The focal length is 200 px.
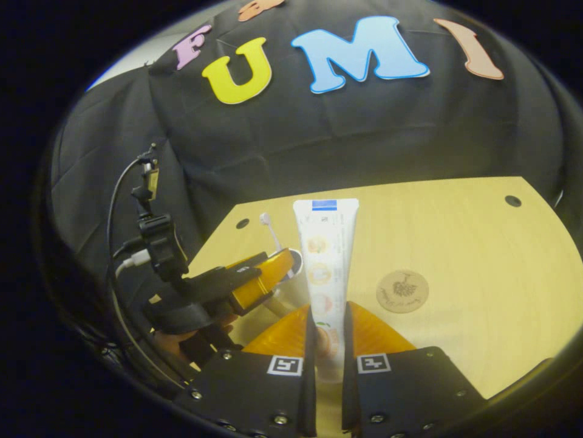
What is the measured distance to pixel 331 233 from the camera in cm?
9.7

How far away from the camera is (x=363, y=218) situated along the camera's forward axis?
46.8cm

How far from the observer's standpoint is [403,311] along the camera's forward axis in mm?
229

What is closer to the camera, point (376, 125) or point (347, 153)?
point (376, 125)

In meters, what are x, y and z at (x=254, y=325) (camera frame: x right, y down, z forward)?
(-0.081, 0.229, 0.321)

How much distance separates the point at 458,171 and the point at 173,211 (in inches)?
48.36

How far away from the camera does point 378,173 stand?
58.0 cm

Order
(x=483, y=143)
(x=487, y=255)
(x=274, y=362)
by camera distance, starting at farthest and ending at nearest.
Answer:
(x=483, y=143)
(x=487, y=255)
(x=274, y=362)

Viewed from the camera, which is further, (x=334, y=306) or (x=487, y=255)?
(x=487, y=255)

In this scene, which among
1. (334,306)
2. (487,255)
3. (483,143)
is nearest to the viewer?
(334,306)

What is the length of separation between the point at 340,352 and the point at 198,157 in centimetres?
98.2

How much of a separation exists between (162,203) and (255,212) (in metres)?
0.548

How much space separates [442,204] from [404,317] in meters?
0.343

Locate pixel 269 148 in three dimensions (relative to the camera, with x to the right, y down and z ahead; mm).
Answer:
(-90, -302, 695)

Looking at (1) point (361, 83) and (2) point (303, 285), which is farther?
(1) point (361, 83)

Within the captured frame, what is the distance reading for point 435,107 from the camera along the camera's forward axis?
33.7cm

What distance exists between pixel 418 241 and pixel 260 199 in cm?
68.9

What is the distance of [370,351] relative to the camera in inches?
2.64

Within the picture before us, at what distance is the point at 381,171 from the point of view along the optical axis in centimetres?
56.9

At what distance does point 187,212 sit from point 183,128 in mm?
497

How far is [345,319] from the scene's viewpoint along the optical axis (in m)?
0.110

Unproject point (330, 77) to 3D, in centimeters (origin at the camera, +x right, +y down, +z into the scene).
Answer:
(8.8, -48.5, 43.2)

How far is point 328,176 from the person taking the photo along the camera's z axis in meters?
0.677
